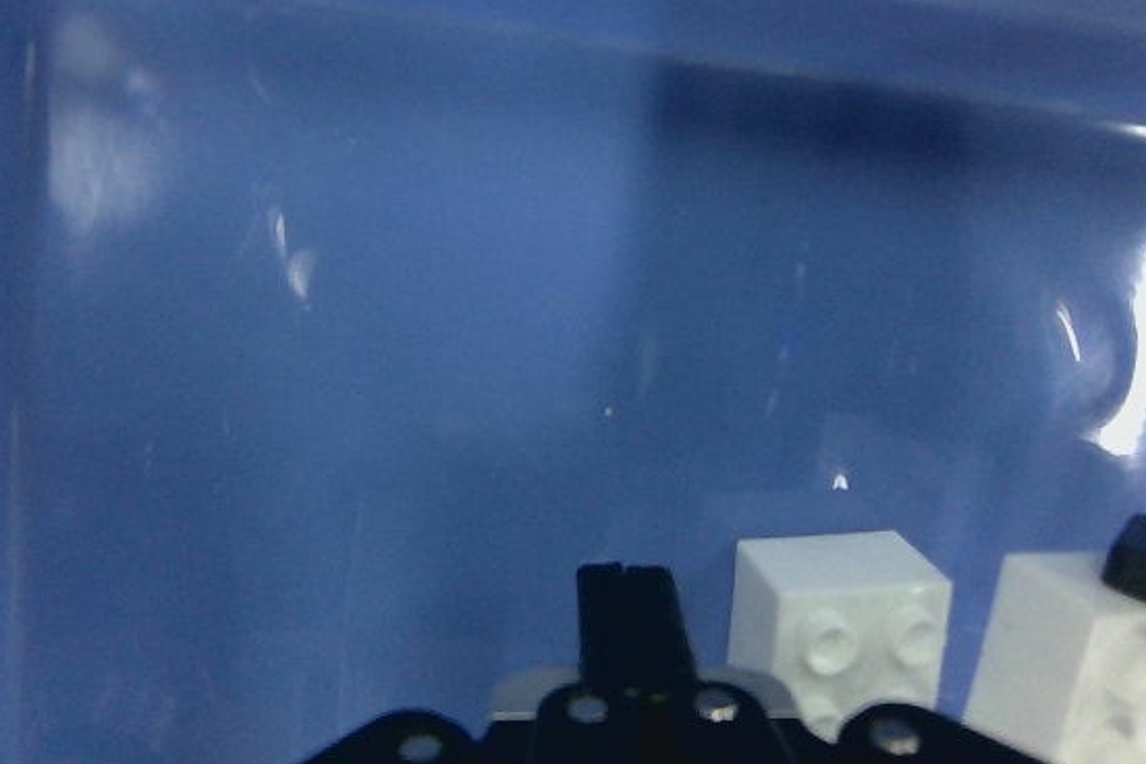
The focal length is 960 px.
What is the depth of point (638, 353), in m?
0.17
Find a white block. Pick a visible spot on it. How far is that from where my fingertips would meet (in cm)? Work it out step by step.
Where the fingertips would meet: at (622, 627), depth ≈ 16.0 cm
White block: at (839, 615), depth ≈ 16.1 cm
Ahead = object depth - fingertip depth = 16.1 - 16.0 = 0.1 cm
Right of the fingertips ≈ 3.6 cm
Down from the fingertips ≈ -0.2 cm
Straight-line distance = sqrt(ahead^2 + right^2 + down^2) = sqrt(0.1^2 + 3.6^2 + (-0.2)^2) = 3.6 cm
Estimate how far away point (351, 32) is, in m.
0.14
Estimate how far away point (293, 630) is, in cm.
16.4
